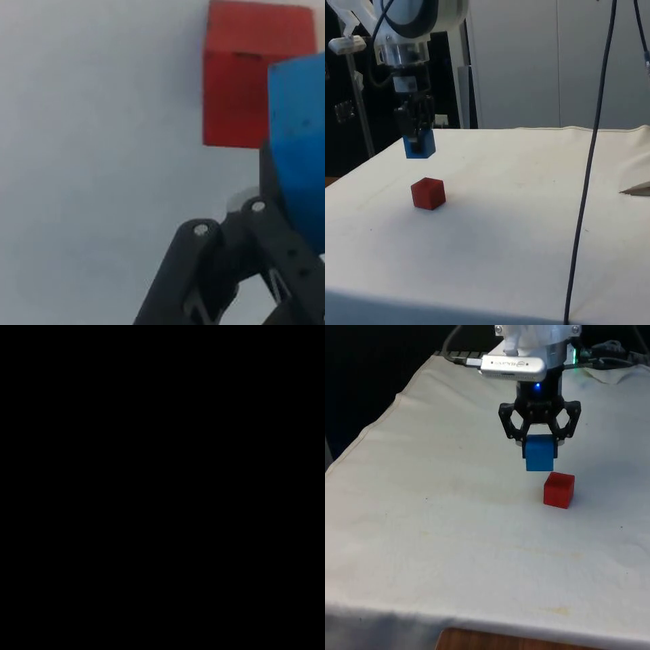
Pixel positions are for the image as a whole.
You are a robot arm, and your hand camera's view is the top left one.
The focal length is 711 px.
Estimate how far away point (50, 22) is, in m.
0.346
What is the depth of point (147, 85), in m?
0.368
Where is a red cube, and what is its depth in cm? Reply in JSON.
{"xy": [244, 72], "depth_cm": 30.5}
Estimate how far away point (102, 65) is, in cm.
36.1
